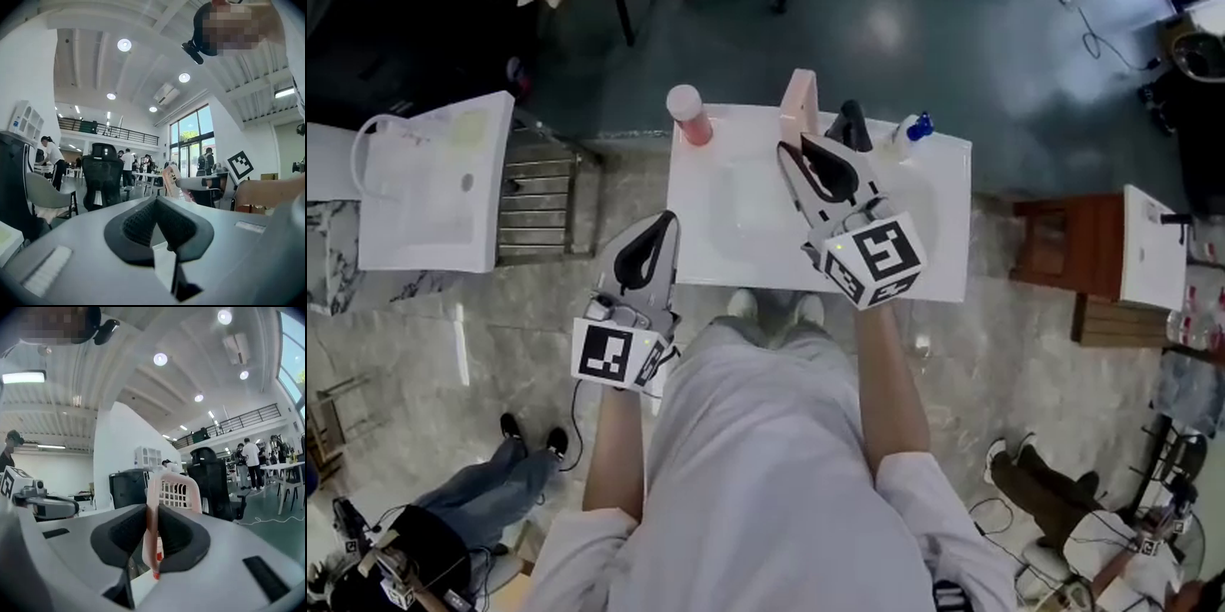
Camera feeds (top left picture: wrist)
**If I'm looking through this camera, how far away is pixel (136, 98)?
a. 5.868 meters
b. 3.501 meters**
a

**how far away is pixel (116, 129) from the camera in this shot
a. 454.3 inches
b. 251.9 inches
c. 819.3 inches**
b

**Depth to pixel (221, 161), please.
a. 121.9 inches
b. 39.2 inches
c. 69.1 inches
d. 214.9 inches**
a

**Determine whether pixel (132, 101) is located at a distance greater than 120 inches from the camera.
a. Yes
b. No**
a

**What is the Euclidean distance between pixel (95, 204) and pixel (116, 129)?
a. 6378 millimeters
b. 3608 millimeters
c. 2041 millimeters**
a

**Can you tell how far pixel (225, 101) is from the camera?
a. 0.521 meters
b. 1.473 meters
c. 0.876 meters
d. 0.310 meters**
b

